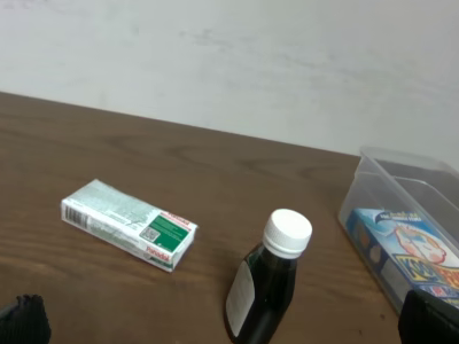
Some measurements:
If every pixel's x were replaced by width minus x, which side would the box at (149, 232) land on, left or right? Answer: Right
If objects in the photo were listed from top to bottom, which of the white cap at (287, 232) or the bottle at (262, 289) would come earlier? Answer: The white cap
